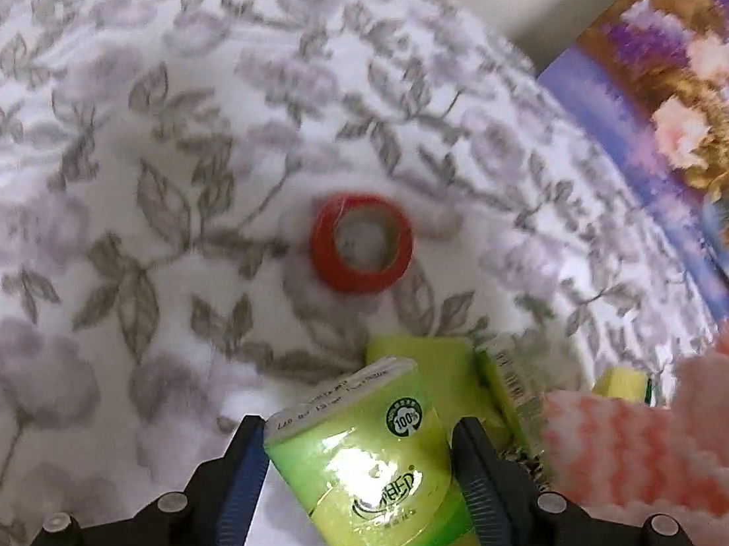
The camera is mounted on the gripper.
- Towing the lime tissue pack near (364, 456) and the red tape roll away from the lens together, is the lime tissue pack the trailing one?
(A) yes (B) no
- (A)
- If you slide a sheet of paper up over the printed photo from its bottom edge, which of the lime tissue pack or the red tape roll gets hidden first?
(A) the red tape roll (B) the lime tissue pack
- (B)
